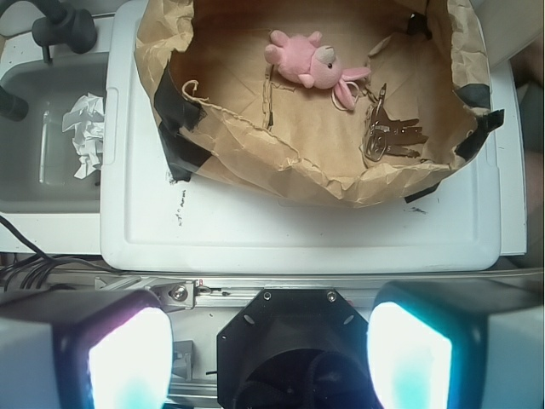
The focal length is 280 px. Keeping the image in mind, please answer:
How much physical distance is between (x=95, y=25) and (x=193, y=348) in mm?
380

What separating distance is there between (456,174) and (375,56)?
0.484 ft

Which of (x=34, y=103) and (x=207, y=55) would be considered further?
(x=34, y=103)

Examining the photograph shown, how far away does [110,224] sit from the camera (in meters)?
0.283

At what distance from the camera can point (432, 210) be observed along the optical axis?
10.94 inches

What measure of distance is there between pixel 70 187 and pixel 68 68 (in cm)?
14.1

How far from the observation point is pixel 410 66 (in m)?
0.277

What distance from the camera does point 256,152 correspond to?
17.6 cm

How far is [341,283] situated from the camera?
27.6 cm

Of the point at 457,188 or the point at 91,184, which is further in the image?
the point at 91,184

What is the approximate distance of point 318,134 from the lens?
0.934 feet

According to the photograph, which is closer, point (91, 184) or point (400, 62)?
point (400, 62)

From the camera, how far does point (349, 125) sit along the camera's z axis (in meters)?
0.285

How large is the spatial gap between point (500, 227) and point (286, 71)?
272 millimetres

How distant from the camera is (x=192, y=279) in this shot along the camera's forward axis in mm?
280

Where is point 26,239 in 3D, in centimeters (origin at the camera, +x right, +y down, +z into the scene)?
(-25.8, 3.4, 29.4)

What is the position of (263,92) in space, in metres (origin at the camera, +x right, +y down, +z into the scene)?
(0.005, -0.117, 0.281)

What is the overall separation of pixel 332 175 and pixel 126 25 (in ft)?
0.925

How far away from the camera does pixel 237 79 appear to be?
283mm

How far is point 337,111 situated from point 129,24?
9.84 inches

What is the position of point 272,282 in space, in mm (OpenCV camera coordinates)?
(13, 73, 278)
